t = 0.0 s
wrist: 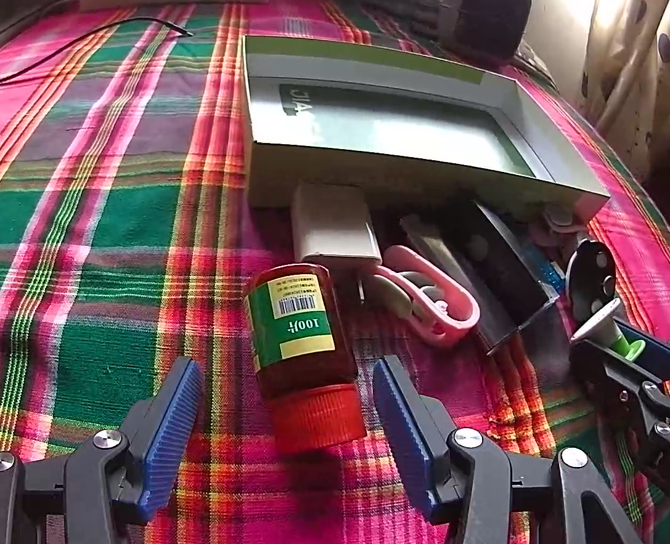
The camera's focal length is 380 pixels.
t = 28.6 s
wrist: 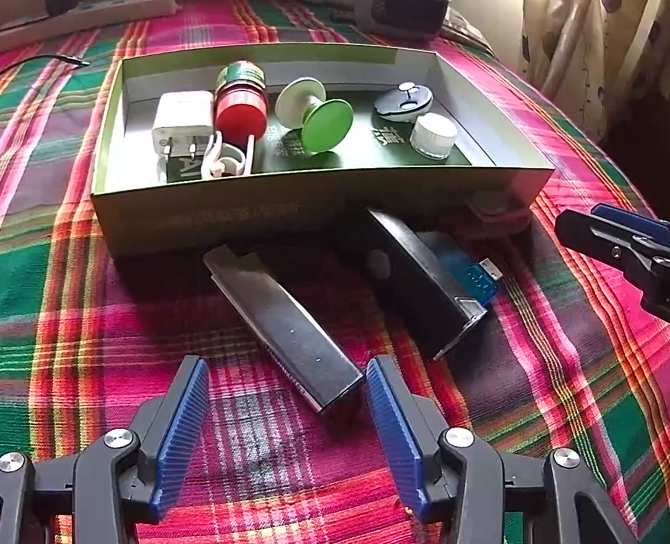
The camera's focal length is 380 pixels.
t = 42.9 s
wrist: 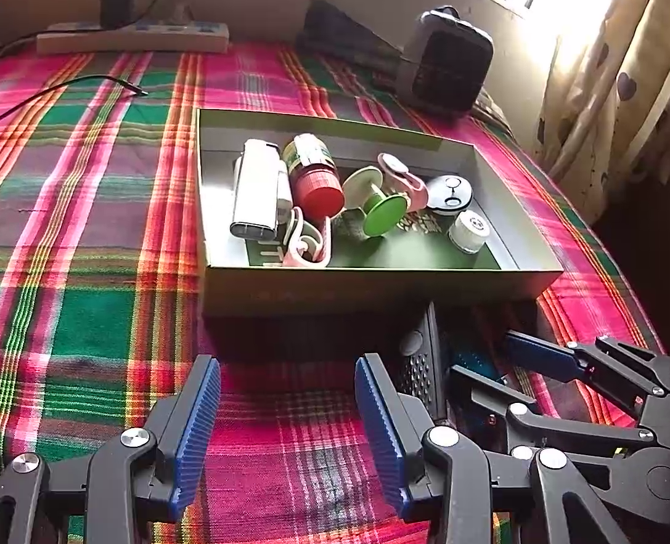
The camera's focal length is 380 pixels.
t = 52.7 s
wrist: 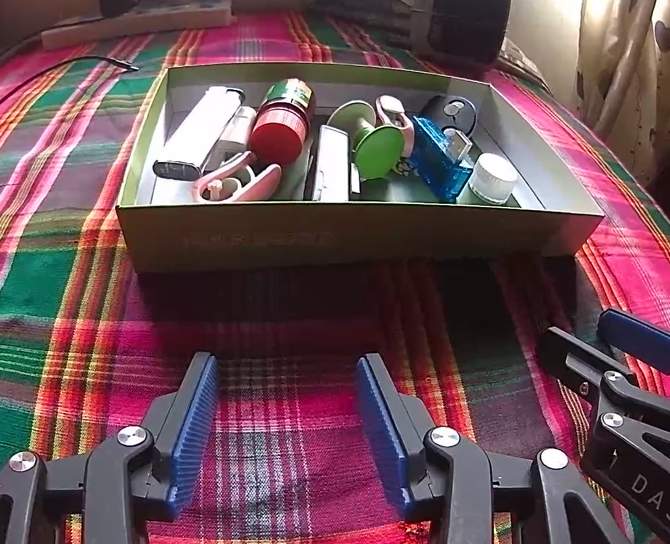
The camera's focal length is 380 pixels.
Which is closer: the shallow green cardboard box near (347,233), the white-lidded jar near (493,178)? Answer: shallow green cardboard box
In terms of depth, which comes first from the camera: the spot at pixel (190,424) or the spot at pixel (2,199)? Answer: spot at pixel (190,424)
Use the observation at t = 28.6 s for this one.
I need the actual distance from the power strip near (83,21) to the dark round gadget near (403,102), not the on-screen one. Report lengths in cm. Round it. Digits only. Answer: 40
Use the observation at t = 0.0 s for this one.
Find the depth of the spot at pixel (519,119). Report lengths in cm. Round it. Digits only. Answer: 29
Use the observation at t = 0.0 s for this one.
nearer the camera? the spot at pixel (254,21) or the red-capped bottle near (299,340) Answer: red-capped bottle near (299,340)
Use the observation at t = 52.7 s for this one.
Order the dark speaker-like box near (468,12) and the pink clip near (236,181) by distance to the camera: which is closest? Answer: pink clip
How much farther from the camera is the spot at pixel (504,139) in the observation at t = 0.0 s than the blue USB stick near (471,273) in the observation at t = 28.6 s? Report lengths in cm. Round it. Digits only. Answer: 12
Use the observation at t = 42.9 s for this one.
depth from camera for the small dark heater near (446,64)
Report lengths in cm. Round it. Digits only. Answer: 41
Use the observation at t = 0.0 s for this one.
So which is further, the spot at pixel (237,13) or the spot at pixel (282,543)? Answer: spot at pixel (237,13)
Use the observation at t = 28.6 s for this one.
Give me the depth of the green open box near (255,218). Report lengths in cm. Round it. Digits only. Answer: 15
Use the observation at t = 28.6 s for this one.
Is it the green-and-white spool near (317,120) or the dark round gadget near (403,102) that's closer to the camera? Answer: green-and-white spool
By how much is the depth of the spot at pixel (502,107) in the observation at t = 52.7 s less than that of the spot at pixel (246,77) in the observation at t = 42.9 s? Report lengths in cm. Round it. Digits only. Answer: 10
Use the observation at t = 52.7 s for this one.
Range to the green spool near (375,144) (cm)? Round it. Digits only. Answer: 19
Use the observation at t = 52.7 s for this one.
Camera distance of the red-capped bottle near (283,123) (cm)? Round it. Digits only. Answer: 18
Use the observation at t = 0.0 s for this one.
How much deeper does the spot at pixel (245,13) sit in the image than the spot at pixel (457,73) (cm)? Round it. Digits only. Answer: 8
